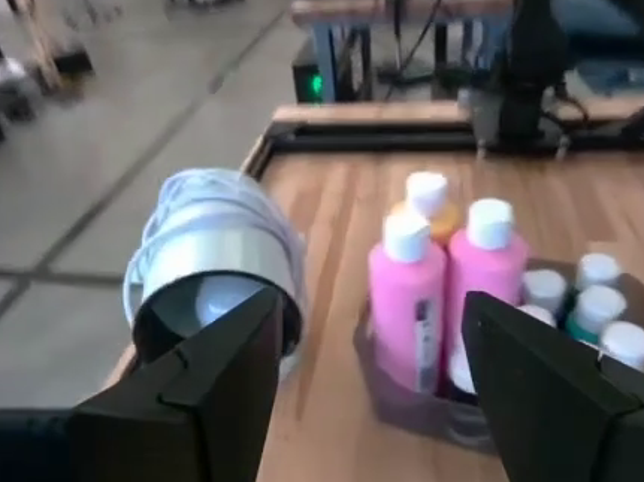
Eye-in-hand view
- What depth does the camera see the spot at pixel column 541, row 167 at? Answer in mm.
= 645
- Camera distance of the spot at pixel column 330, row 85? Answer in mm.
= 1753
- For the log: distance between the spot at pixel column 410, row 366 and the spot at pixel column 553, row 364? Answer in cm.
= 29.4
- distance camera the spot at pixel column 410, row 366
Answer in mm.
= 352
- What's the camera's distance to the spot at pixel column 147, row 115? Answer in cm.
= 323.8
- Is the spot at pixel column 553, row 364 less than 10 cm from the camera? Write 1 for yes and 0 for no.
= 1
